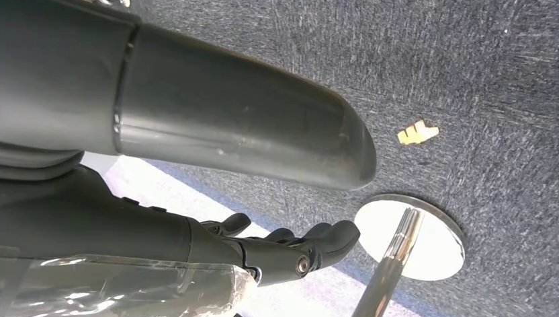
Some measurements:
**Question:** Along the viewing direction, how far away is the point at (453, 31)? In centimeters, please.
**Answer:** About 49.7 cm

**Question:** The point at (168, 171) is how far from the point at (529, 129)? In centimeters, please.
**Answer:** About 155.7 cm

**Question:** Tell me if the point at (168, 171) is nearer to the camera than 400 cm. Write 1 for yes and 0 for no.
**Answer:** 1

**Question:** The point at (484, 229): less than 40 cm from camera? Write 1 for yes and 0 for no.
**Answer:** 0

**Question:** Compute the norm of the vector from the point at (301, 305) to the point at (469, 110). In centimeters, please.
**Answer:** About 115.9 cm

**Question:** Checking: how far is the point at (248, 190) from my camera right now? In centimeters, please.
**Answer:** About 121.2 cm

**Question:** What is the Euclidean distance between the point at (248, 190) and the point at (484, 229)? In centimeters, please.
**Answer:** About 81.7 cm

